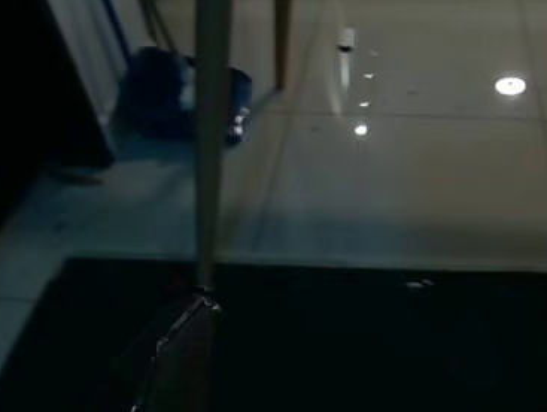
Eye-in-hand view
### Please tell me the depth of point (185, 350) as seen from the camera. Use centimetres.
about 9.5 cm

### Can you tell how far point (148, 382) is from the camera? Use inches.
about 3.5 in

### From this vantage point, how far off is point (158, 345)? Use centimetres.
about 9.4 cm

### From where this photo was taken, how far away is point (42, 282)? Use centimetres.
about 110.7 cm

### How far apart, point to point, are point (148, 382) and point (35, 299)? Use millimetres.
about 1074 mm

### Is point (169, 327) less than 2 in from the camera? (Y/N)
N

